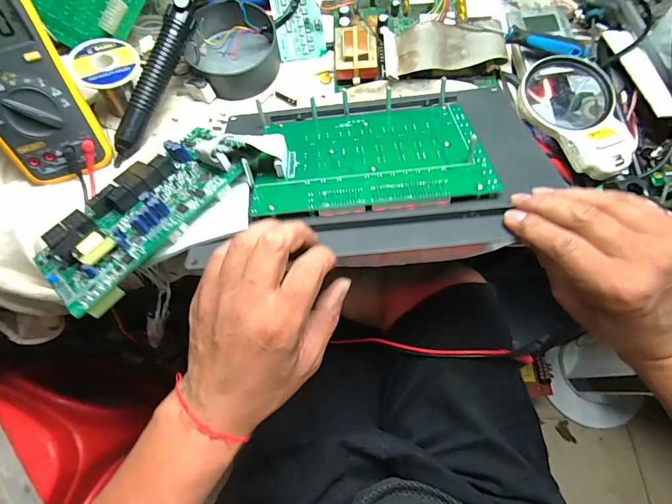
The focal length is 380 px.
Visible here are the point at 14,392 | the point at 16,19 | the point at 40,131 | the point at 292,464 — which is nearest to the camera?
the point at 16,19

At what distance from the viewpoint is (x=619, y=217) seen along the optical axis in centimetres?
24.8

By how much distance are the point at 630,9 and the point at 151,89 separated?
1.866 ft

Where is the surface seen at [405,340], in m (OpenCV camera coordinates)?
(0.079, 0.101, 0.427)

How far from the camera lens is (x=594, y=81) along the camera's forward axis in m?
0.40

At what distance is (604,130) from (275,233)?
35.4cm

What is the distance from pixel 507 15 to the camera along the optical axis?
1.473 ft

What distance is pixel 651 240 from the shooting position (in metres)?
0.23

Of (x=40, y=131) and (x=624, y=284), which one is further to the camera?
(x=40, y=131)

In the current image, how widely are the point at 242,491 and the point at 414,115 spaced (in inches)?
17.29

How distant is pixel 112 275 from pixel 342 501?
0.31m

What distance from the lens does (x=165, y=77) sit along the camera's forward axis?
0.39 m

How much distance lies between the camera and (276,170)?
32.4 cm

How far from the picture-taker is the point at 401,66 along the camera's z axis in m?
0.41

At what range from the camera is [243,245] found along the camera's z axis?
239mm

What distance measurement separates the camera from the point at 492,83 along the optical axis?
435 mm

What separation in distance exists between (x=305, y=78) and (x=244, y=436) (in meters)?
0.39

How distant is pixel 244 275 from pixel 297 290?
1.36 inches

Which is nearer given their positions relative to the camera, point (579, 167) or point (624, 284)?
point (624, 284)

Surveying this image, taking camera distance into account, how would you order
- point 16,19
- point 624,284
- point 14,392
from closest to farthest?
1. point 624,284
2. point 16,19
3. point 14,392

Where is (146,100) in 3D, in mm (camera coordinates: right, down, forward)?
(-195, -156, 386)

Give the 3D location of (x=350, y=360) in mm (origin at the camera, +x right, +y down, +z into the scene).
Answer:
(18, 136, 472)
